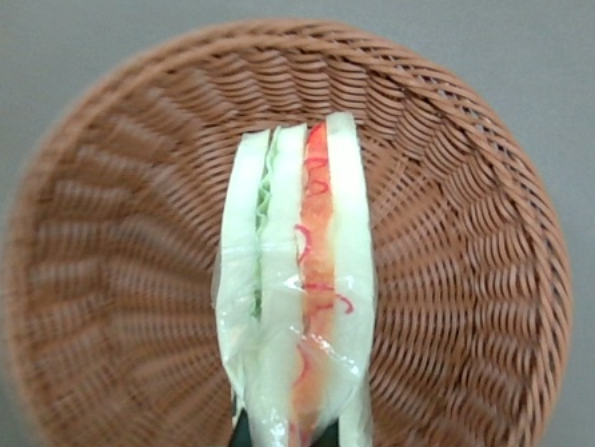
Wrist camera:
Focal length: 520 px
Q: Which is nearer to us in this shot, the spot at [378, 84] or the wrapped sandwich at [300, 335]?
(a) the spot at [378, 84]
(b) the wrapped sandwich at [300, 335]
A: b
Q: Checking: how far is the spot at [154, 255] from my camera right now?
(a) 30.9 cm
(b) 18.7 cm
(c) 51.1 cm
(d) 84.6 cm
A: a
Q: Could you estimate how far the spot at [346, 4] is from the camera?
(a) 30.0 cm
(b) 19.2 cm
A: a
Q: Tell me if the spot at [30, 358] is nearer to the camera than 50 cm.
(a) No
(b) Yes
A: b
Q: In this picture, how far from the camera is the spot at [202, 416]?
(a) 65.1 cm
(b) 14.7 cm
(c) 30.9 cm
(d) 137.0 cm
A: c
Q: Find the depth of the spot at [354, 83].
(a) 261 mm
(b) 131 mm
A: a
